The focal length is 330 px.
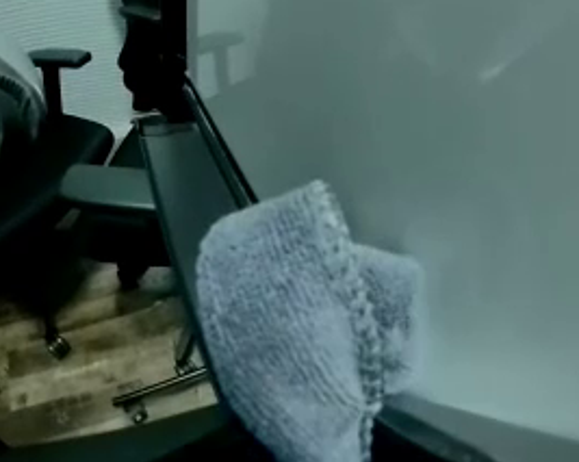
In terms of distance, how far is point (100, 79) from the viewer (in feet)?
3.725

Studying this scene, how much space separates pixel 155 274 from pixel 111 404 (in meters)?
0.384

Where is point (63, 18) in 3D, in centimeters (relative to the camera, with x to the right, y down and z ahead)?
(-80.3, -73.5, 92.4)

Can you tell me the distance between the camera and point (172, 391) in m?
0.738

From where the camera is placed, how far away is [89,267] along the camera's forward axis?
0.920 m

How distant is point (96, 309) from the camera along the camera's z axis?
2.780 feet

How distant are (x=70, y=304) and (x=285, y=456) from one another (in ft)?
3.269

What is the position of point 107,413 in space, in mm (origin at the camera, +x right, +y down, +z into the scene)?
(-444, 431, 683)

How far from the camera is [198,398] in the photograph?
0.739m

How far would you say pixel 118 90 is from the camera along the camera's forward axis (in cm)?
119.5

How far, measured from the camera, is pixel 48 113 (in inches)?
29.15

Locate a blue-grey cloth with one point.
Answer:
(304, 335)

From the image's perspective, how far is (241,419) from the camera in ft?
0.253

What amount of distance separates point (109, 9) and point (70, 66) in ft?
1.788
